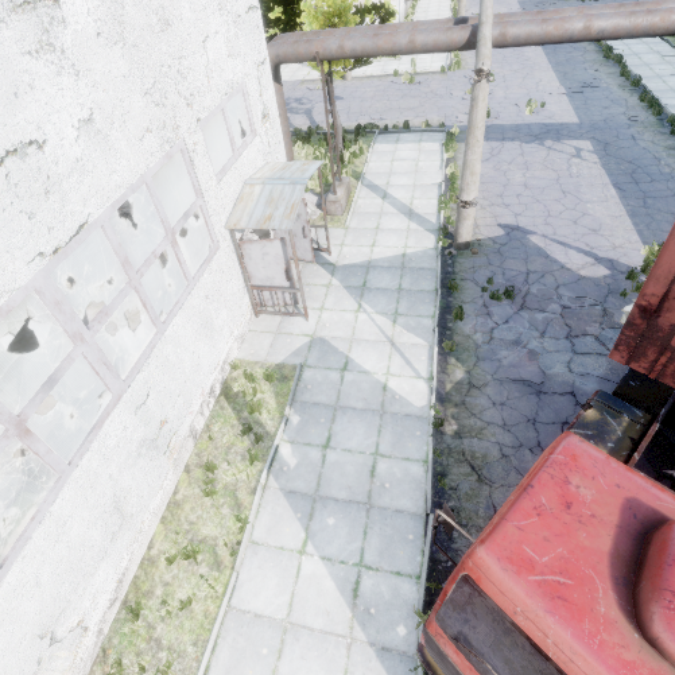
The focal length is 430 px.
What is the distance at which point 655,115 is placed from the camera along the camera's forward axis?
17.7m

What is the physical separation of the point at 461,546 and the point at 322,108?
871 inches

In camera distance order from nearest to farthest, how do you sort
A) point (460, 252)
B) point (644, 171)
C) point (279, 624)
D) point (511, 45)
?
point (279, 624) < point (511, 45) < point (460, 252) < point (644, 171)

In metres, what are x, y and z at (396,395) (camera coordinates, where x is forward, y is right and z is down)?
(9.66, 1.29, 1.24)

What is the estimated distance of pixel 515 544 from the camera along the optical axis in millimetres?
3983

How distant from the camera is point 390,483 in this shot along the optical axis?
8346 millimetres

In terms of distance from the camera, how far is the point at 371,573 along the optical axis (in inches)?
290

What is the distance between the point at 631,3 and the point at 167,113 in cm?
1153

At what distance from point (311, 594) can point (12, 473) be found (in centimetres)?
678

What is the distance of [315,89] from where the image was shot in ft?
81.3

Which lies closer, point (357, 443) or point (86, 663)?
point (86, 663)

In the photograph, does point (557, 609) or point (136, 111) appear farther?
point (136, 111)

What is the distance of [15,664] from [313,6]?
17.6 meters

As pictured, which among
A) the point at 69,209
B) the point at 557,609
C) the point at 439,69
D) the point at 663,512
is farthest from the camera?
the point at 439,69

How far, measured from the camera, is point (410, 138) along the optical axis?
61.9ft

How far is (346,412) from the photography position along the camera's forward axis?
9.46 m

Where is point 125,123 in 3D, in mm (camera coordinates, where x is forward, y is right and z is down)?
(6158, -3193, -3241)

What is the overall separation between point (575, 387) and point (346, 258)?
7027 mm

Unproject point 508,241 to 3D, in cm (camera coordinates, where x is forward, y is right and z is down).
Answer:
(1305, 513, -293)

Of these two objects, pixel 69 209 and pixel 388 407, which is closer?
pixel 69 209

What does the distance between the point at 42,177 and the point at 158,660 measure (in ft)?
22.0

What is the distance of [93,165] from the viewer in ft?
18.5

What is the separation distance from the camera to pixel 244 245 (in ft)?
34.1
